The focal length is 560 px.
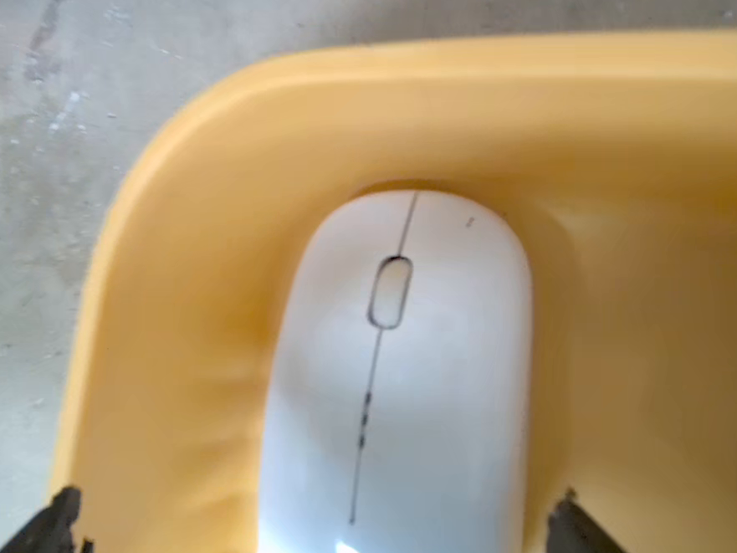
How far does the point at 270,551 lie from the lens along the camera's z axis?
134mm

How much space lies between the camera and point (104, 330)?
0.115 metres

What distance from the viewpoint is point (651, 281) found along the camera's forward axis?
13.1 cm

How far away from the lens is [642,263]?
132 millimetres

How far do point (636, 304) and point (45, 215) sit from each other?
0.708 feet

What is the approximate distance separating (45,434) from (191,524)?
105 millimetres

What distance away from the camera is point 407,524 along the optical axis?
117 millimetres

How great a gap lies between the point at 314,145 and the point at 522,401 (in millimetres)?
65

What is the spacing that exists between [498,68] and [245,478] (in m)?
0.129

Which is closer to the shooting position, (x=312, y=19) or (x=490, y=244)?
(x=490, y=244)

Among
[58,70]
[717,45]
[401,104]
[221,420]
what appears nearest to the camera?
[717,45]

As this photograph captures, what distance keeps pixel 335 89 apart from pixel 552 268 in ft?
0.235

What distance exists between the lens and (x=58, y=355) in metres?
0.214

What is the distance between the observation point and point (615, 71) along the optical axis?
7.6 centimetres

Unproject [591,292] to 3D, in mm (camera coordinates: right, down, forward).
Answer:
(49, 3, 136)

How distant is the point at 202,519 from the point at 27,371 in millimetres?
122

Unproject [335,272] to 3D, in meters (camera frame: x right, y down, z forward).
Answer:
(-0.009, -0.001, 0.137)

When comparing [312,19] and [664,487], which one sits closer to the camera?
[664,487]

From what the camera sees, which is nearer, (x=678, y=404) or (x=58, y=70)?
(x=678, y=404)

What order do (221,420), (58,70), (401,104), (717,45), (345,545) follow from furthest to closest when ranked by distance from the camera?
(58,70), (221,420), (345,545), (401,104), (717,45)

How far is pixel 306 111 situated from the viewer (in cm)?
10.3

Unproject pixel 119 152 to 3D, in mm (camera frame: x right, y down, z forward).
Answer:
(-98, -45, 206)

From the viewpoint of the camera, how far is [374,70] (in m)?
0.089
